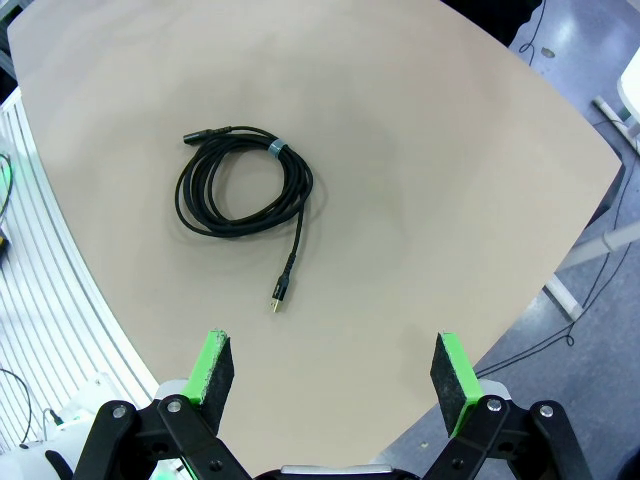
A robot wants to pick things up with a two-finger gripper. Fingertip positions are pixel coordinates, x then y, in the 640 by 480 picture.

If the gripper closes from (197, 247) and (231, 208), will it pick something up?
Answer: Yes

